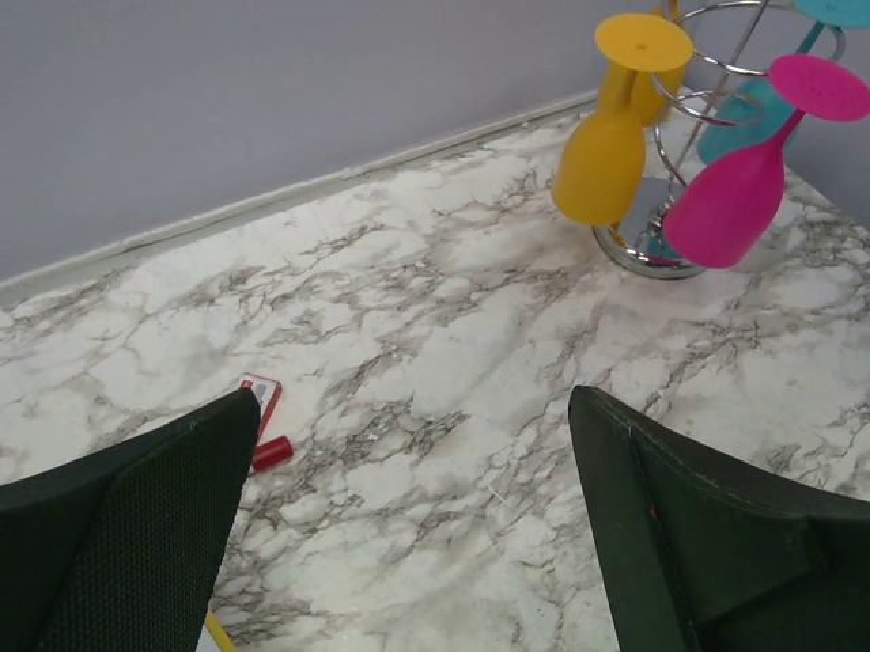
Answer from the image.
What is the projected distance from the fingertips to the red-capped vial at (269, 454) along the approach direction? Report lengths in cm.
Approximately 13.1 cm.

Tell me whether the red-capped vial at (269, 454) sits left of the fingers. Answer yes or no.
Yes

